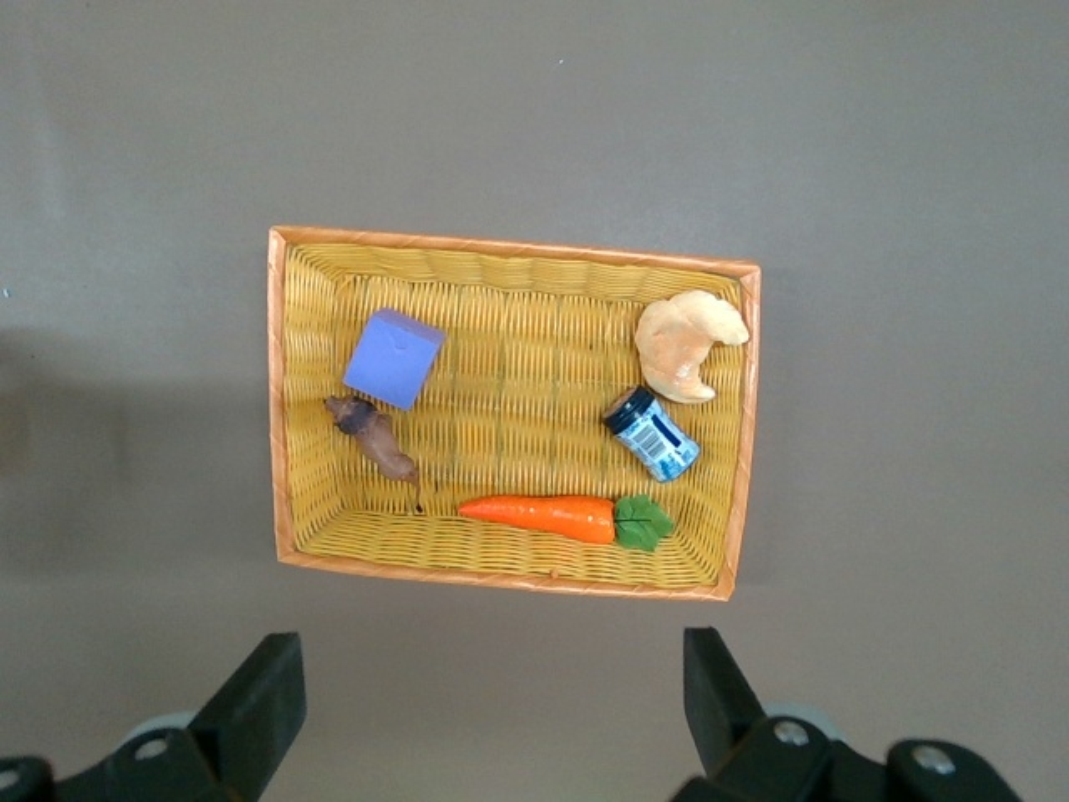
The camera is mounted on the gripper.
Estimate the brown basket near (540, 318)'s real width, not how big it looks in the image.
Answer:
15.4 inches, roughly.
